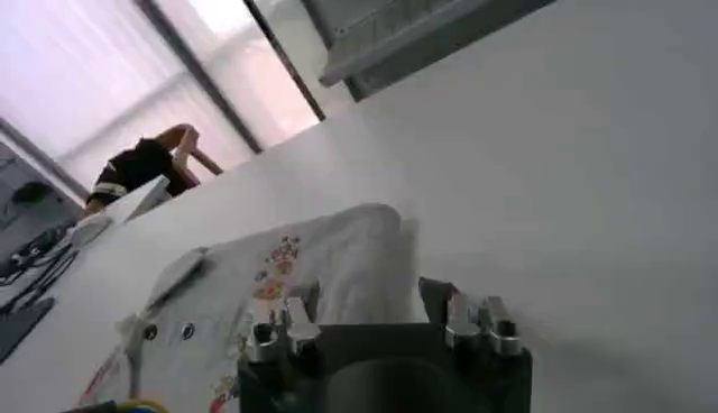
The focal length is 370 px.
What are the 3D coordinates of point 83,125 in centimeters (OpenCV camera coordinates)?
(-153.4, -48.3, 201.4)

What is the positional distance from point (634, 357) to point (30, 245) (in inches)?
50.82

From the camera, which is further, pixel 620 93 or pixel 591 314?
pixel 620 93

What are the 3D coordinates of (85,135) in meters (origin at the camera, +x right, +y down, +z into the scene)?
(-1.553, -0.437, 2.055)

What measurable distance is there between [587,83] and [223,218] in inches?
17.63

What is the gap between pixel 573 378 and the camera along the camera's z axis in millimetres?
162

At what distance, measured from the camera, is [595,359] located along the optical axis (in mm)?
163

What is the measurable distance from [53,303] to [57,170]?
2.087 meters

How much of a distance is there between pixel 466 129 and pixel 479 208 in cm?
11.8

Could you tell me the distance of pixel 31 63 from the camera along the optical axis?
5.957 ft

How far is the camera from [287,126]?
188.2 centimetres

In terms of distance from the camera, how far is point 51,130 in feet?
6.745

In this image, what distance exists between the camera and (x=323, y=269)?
30.2 cm

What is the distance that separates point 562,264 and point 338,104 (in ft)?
5.089

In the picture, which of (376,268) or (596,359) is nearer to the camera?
(596,359)

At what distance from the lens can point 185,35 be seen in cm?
165.4

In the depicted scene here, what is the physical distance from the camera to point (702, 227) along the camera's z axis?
0.594 feet

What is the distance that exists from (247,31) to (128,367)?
1.608 meters

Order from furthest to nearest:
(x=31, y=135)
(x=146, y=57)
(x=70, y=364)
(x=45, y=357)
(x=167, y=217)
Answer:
1. (x=31, y=135)
2. (x=146, y=57)
3. (x=167, y=217)
4. (x=45, y=357)
5. (x=70, y=364)

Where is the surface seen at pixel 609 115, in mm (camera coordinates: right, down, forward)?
(183, -73, 272)

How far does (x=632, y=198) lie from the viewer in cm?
21.3

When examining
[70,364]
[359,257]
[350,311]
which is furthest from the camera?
[70,364]

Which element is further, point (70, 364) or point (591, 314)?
point (70, 364)
